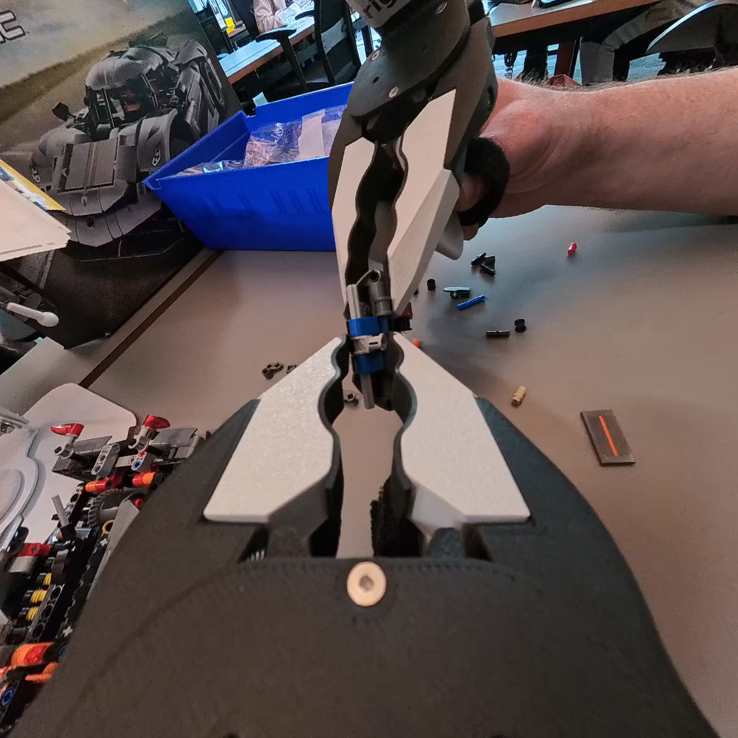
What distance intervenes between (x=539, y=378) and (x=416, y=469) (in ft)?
0.568

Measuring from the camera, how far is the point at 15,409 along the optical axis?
13.51 inches

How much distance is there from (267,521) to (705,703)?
0.185 meters

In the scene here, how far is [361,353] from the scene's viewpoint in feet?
0.443

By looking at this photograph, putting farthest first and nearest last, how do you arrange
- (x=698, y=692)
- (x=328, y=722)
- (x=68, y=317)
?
(x=68, y=317) → (x=698, y=692) → (x=328, y=722)

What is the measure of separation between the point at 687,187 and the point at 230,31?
172.05 inches

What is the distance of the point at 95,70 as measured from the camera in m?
0.329

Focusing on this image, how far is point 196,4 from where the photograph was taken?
11.877 ft

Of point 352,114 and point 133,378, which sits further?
point 133,378

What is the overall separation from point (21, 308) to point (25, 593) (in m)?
0.177

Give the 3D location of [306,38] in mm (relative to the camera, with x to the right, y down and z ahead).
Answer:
(-411, -2188, 2050)

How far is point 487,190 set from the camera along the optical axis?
174 mm

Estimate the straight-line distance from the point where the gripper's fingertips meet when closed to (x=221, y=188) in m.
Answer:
0.303

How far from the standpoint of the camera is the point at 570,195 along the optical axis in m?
0.220

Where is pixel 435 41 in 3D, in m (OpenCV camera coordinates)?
(0.032, -0.156, 0.147)

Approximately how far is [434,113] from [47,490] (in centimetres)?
38.7

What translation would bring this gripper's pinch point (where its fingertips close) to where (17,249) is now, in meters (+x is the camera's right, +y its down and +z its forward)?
(-0.241, -0.066, 0.060)

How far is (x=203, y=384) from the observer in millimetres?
291

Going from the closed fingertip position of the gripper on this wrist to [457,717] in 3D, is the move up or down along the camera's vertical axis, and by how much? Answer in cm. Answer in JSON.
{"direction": "down", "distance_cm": 5.7}

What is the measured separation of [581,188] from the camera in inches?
8.47

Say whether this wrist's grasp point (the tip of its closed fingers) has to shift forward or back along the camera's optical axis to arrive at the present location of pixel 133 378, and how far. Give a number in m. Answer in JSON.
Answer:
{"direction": "forward", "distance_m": 0.172}

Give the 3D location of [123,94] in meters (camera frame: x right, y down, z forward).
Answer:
(-0.278, -0.312, 0.352)

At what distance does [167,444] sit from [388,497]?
160mm

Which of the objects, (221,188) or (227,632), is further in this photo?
(221,188)

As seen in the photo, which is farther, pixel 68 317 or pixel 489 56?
pixel 68 317

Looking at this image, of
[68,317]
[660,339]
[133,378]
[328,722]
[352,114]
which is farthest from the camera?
[68,317]

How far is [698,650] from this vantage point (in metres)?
0.125
